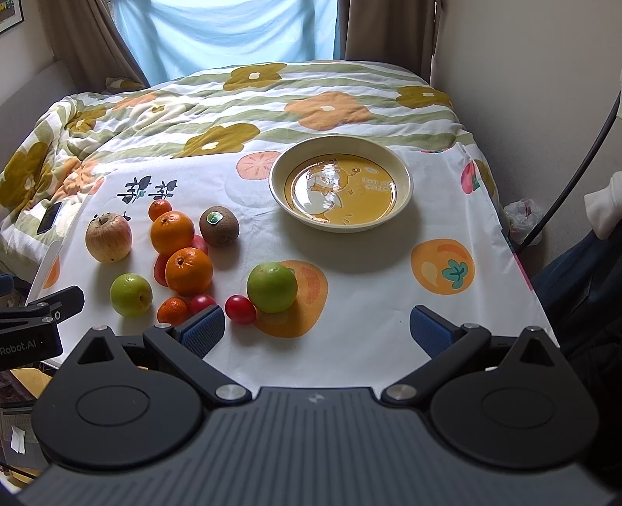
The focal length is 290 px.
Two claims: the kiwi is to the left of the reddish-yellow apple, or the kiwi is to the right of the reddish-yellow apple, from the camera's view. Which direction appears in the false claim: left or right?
Left.

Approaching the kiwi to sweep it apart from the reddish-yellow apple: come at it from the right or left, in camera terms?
Left.

